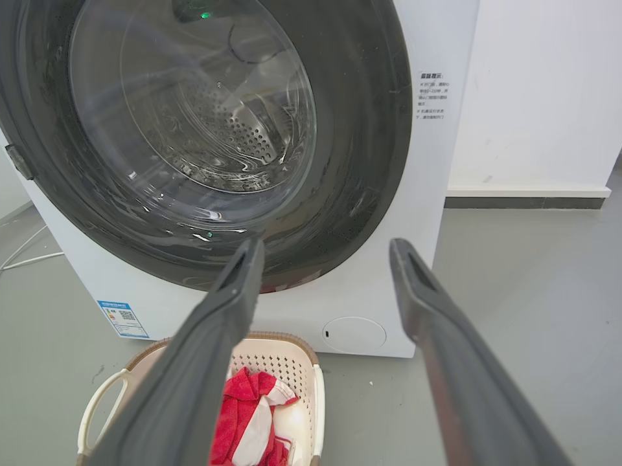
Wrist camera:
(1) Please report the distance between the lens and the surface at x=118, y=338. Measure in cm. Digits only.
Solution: 75.0
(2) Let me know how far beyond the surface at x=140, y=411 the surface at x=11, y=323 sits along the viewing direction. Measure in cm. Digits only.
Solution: 76.1
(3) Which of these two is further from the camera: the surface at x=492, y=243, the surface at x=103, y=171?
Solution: surface at x=492, y=243
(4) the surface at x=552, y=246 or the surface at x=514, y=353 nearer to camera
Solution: surface at x=514, y=353
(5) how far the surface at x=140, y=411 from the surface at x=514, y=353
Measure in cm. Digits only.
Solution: 74.1
